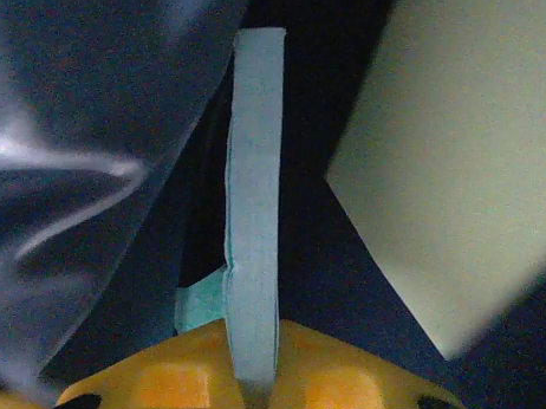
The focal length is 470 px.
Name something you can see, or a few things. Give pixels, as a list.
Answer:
- pale flat sheet (502,106)

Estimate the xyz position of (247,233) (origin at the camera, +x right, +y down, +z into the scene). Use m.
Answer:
(-0.004, 0.004, 0.070)

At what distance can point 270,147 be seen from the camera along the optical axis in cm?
7.0

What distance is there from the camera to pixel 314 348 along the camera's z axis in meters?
0.08

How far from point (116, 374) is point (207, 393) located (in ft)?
0.05

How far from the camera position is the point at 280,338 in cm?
8.3

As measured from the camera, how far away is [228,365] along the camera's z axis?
2.87 inches

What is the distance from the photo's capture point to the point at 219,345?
8.1 cm

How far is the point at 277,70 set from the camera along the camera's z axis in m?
0.07

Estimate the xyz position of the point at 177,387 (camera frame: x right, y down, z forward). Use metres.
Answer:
(-0.015, 0.029, 0.074)

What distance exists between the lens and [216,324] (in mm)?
88

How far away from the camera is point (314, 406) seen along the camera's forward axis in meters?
0.07
